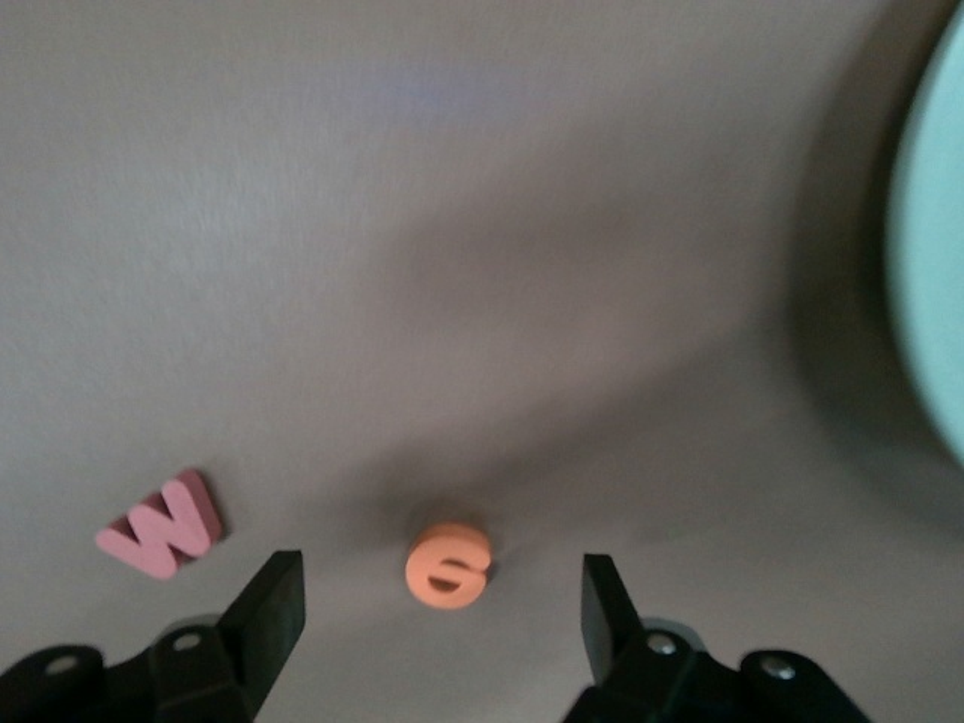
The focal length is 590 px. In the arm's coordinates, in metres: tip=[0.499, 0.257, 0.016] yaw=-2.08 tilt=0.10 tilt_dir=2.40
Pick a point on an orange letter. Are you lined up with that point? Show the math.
Orange letter: at (449, 567)
Going straight down, the gripper lands at: (451, 546)
Offset right in the picture ≈ -0.001 m
Offset up in the picture ≈ -0.007 m
Picture right, in the arm's axes = (cos(yaw), sin(yaw)) = (cos(-2.08), sin(-2.08)) = (-0.487, -0.873)
Picture up, in the arm's axes = (-sin(yaw), cos(yaw)) = (0.873, -0.487)
Move = offset right × picture right + offset up × picture up = -0.001 × (-0.487, -0.873) + (-0.007) × (0.873, -0.487) = (-0.006, 0.004) m
New position = tip + move = (0.499, 0.257) + (-0.006, 0.004) = (0.493, 0.261) m
Length of the move = √((-0.006)² + 0.004²) = 0.007 m
Lined up (within 0.02 m)? 0.007 < 0.02, so yes
